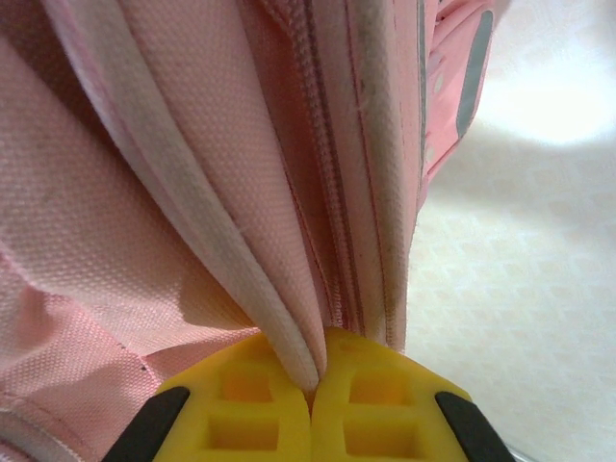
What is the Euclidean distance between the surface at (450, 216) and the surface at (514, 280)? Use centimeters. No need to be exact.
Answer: ~14cm
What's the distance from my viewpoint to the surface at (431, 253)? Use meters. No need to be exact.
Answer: ~0.64m
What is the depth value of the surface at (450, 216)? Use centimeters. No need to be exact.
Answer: ~58cm
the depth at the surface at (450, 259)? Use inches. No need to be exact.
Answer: ~25in
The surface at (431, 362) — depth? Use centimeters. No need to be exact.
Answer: ~81cm
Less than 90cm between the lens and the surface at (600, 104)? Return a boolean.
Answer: True
